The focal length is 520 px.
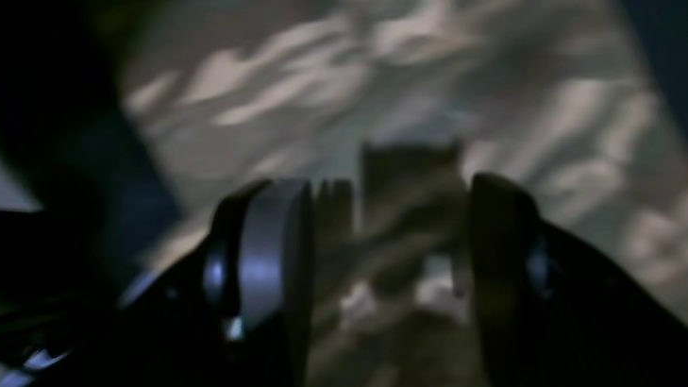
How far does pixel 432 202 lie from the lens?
17.5cm

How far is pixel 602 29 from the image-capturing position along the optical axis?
0.585ft

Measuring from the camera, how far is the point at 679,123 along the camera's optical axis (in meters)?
0.179

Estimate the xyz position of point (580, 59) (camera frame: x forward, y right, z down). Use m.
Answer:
(0.178, 0.083, -0.047)

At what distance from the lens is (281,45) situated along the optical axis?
176 mm

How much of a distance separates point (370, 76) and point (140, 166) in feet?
0.265

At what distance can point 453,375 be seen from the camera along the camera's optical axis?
175mm

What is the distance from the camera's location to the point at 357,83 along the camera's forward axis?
0.176 meters

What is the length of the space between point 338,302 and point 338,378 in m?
0.026

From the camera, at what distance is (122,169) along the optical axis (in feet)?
0.574

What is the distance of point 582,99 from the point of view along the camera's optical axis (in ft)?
0.583

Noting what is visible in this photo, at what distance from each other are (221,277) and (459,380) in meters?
0.124

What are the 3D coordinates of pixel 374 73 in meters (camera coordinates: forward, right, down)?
(0.176, 0.010, -0.040)

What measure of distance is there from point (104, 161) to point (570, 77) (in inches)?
6.26

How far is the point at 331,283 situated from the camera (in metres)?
0.174

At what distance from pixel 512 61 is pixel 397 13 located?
0.043 metres

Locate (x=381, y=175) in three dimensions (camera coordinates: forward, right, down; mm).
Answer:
(175, 13, -6)

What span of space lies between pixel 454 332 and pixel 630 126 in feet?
0.317
